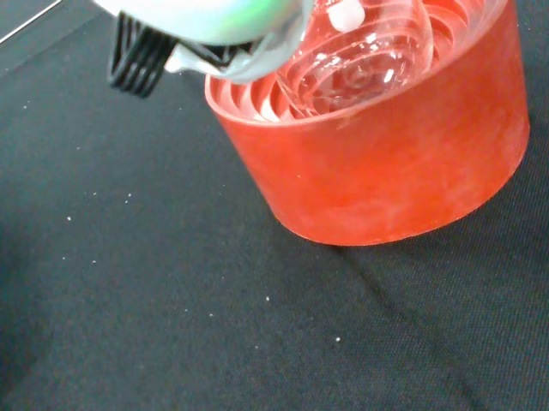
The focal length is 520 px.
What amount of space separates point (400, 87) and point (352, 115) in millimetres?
13

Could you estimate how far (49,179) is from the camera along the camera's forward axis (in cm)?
27.2

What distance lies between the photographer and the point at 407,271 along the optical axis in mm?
151

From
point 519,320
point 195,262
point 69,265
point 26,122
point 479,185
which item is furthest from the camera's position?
point 26,122

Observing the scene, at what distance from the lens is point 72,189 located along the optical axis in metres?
0.256

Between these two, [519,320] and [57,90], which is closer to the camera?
[519,320]

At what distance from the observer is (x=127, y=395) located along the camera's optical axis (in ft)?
0.525

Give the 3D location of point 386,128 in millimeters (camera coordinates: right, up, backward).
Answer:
(27, 19, -130)

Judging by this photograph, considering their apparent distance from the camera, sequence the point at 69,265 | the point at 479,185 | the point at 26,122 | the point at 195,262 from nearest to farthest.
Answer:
the point at 479,185, the point at 195,262, the point at 69,265, the point at 26,122

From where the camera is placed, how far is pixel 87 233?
0.226 meters

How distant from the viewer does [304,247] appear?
6.80 inches

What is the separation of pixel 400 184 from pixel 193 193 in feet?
0.330

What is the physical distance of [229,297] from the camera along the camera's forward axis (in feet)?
0.560

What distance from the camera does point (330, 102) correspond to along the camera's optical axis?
0.174 metres

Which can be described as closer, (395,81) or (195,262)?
(395,81)

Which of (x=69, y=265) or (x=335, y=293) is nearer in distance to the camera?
(x=335, y=293)

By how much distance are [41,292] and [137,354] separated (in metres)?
0.065

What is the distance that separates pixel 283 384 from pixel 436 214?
64 mm

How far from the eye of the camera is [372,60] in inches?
6.70

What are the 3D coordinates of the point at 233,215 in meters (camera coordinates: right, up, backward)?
(-0.016, -0.003, -0.198)

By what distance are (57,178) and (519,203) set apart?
21.7 centimetres

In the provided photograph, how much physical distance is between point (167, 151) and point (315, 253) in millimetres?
109

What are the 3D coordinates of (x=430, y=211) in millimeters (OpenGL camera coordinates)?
(44, -1, -150)
